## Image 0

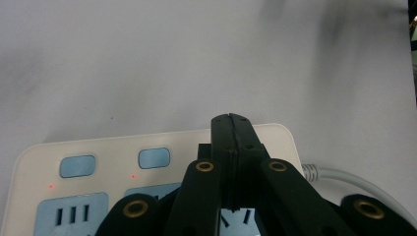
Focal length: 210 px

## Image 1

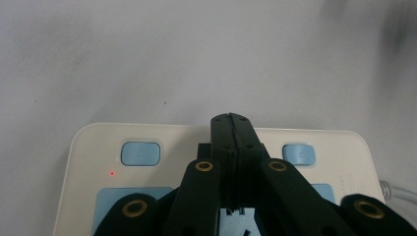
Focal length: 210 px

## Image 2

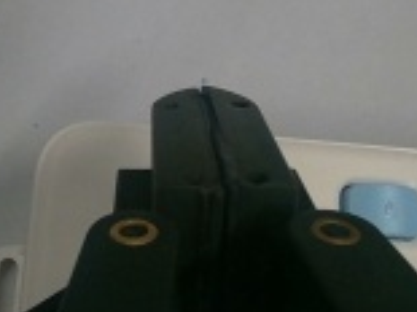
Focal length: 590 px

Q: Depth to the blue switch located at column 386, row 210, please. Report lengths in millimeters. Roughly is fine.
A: 135 mm.
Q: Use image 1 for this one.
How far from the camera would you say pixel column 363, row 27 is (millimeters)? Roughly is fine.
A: 216 mm.
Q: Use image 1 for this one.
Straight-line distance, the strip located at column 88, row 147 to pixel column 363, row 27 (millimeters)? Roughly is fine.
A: 267 mm.
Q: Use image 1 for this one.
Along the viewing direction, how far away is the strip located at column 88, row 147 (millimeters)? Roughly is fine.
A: 102 mm.
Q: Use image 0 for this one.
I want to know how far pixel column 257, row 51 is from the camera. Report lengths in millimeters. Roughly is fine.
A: 208 mm.
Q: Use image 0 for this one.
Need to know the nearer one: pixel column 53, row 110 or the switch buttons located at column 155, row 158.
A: The switch buttons located at column 155, row 158.
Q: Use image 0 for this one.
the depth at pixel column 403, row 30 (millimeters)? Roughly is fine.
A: 252 mm.
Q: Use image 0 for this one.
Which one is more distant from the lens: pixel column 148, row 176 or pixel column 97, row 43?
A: Pixel column 97, row 43.
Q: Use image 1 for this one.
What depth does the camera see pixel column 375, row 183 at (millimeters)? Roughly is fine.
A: 122 mm.
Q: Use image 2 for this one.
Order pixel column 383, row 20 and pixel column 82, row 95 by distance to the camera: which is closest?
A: Pixel column 82, row 95.
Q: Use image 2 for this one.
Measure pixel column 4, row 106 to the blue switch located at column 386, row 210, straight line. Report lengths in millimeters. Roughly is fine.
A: 97 mm.
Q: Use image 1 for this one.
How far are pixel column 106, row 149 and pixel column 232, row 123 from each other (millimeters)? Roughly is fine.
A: 62 mm.
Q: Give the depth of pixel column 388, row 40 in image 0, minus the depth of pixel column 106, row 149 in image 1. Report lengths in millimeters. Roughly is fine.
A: 138 mm.
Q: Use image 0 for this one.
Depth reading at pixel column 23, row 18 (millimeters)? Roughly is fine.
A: 187 mm.
